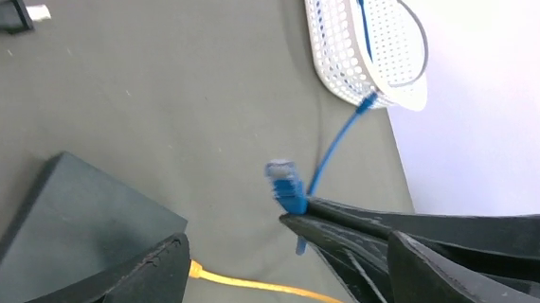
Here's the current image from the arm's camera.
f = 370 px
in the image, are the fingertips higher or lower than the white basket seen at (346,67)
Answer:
Lower.
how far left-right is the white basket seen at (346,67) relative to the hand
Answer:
Right 0.075 metres.
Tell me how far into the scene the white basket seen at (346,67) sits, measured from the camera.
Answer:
About 0.475 metres.
